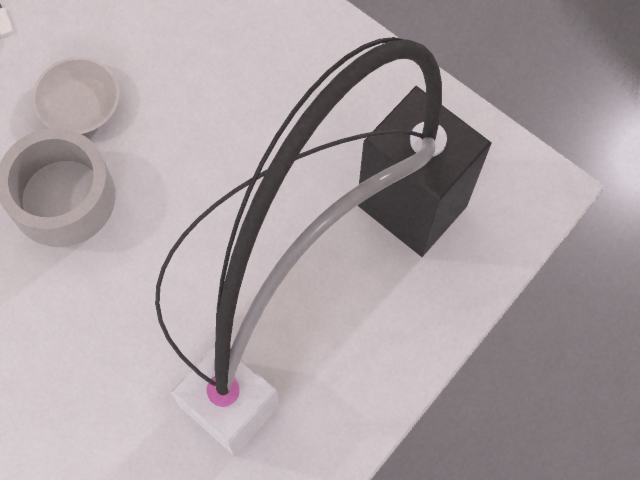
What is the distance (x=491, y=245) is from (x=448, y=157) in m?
0.156

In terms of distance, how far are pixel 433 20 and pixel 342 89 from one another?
56.18 inches

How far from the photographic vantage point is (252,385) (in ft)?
2.687

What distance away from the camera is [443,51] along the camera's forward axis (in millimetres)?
1921

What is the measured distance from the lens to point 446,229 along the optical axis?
0.938 meters

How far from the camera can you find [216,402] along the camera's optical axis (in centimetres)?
80.9

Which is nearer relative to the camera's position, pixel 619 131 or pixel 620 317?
pixel 620 317

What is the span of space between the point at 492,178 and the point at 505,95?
3.184 feet

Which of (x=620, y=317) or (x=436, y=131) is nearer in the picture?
(x=436, y=131)

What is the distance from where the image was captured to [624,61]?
1917 mm

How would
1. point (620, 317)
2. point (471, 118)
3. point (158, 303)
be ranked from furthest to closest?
point (620, 317), point (471, 118), point (158, 303)

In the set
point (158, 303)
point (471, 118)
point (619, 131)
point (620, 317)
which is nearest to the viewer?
point (158, 303)

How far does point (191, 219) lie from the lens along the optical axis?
0.944m

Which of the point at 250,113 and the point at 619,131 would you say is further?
the point at 619,131

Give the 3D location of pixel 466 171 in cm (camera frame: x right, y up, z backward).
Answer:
(11.7, 5.5, -81.0)

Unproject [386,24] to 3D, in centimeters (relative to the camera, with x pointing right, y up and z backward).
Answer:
(12.7, 41.1, -194.0)

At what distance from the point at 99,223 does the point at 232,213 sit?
0.122m

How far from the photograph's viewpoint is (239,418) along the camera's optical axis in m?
0.810

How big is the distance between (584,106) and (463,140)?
45.05 inches

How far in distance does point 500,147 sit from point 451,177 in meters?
0.184

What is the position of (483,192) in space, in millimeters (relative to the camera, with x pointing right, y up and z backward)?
(154, 45, -956)

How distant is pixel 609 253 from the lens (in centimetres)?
178.6

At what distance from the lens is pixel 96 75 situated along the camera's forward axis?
98.6 cm
